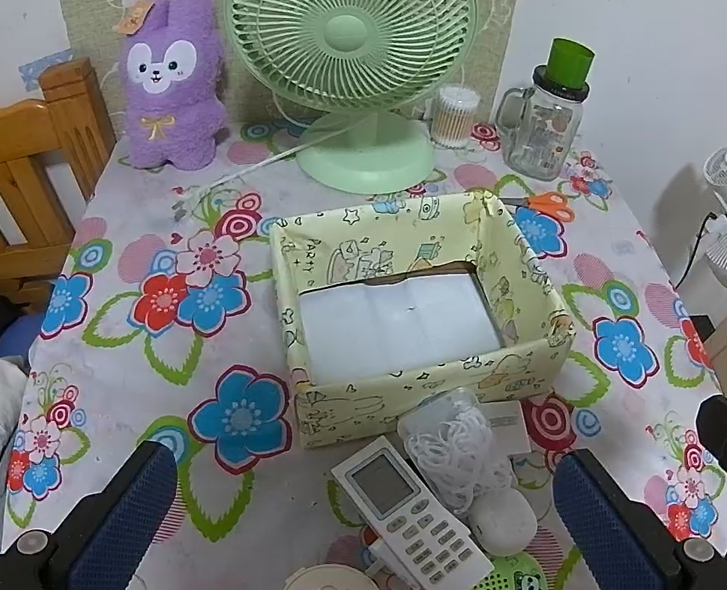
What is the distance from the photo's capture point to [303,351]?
0.29 m

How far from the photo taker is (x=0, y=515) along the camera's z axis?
1.297 ft

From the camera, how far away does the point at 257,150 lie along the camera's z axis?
1.880 ft

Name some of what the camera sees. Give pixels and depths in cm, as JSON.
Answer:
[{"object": "yellow box", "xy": [418, 309], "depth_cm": 42.2}, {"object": "white remote", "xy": [411, 519], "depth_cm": 27.1}, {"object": "desk", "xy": [148, 391], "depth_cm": 35.9}]

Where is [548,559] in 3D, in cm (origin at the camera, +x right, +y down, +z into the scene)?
(14.5, 20.5, 29.5)

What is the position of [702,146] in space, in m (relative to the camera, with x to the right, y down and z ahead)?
(0.679, -0.307, 0.705)

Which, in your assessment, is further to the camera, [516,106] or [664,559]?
[516,106]

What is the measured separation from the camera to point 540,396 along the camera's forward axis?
15.01 inches

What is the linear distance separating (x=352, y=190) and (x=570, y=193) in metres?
0.29

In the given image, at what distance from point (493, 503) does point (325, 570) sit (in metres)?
0.13

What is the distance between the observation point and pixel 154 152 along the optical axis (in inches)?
20.33

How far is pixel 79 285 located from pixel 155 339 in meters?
0.13

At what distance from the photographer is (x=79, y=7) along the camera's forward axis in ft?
1.39

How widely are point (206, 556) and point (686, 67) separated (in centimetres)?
93.1

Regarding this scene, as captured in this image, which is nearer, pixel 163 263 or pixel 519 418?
pixel 519 418

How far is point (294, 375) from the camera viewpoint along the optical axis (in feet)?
0.90

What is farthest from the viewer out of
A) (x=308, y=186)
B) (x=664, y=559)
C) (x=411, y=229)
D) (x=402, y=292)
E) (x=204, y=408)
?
(x=308, y=186)

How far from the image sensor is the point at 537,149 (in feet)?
1.75
